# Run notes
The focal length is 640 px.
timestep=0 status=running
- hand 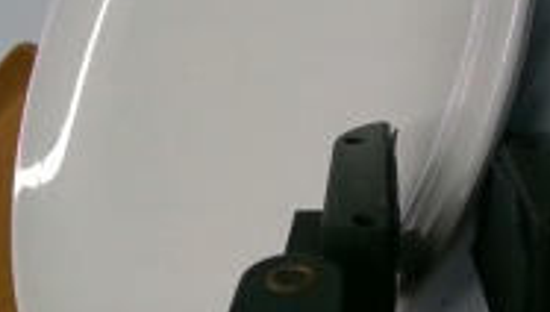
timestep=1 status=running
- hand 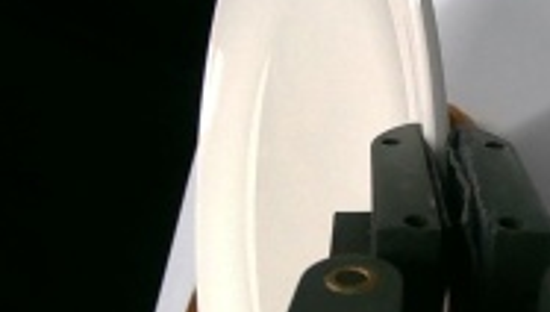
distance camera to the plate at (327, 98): 20.8 centimeters.
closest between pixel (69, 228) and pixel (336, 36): Pixel (336, 36).
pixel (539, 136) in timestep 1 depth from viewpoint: 20.4 centimeters.
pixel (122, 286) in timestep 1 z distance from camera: 127.7 centimeters.
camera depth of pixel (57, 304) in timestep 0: 19.9 centimeters.
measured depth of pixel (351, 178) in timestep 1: 19.3 centimeters.
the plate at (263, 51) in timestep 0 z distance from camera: 17.1 centimeters.
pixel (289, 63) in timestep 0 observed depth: 16.2 centimeters.
